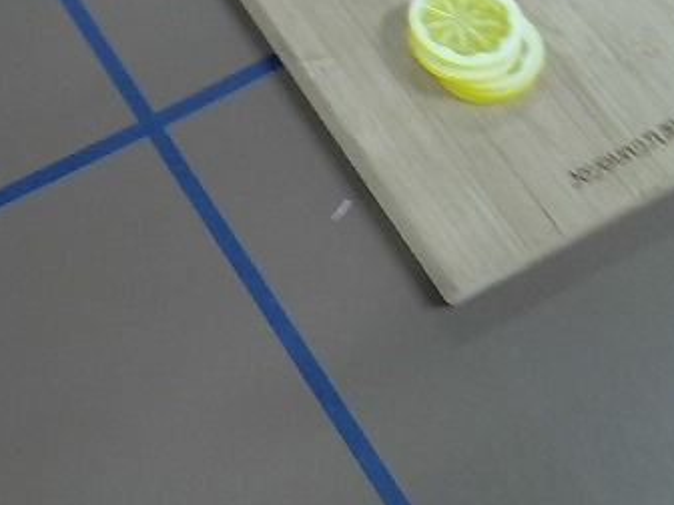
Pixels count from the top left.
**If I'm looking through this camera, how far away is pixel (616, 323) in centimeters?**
approx. 47 cm

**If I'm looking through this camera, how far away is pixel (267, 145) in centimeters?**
approx. 50 cm

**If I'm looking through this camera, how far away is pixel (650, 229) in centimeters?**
approx. 49 cm

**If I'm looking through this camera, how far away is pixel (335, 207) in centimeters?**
approx. 48 cm

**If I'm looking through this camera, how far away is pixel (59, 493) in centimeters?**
approx. 40 cm

